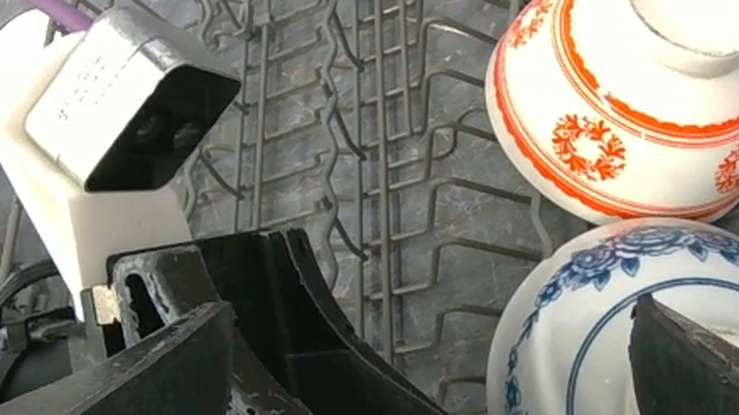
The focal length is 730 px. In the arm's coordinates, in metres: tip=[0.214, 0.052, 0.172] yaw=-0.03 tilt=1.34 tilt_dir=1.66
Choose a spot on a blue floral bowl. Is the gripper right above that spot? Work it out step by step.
Blue floral bowl: at (564, 414)
Spot straight below the gripper: (556, 388)
Error right in the picture ≈ 0.001 m
Error up in the picture ≈ -0.008 m
Picture right, in the arm's axes = (cos(yaw), sin(yaw)) = (cos(-0.03), sin(-0.03)) = (1.000, -0.030)
Picture up, in the arm's axes = (-sin(yaw), cos(yaw)) = (0.030, 1.000)
Move = error right × picture right + error up × picture up = 0.001 × (1.000, -0.030) + (-0.008) × (0.030, 1.000) = (0.001, -0.008) m
Target = tip + move = (0.214, 0.052) + (0.001, -0.008) = (0.215, 0.044) m
Distance to move = √(0.001² + (-0.008)²) = 0.008 m
Lined up (within 0.02 m)? 0.008 < 0.02, so yes
